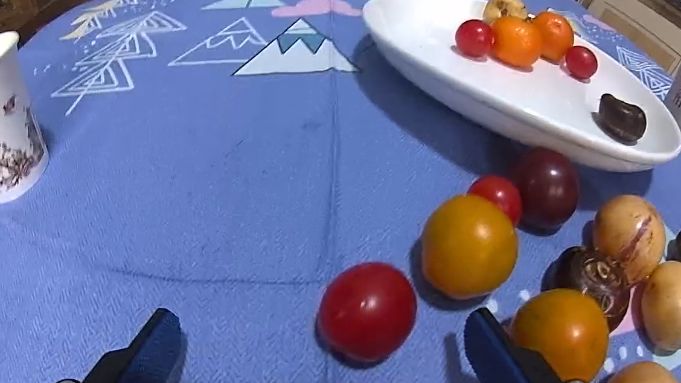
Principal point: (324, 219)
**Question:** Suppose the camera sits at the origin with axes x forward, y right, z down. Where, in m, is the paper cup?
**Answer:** [0.155, -0.170, -0.031]

